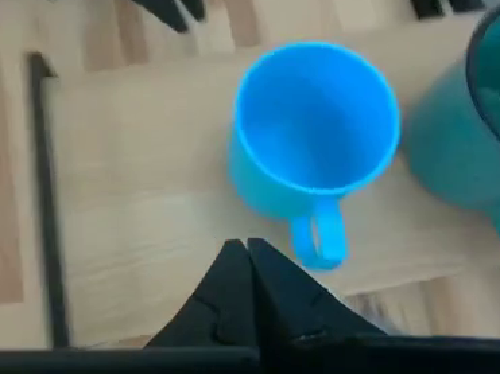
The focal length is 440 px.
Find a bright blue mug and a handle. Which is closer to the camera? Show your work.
Bright blue mug: pixel (316, 113), depth ≈ 27.7 cm
Handle: pixel (321, 253), depth ≈ 22.3 cm
Comparison: 22.3 < 27.7
Closer: handle
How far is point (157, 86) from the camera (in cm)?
33.2
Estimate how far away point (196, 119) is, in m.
0.325
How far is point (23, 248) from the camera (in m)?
0.443
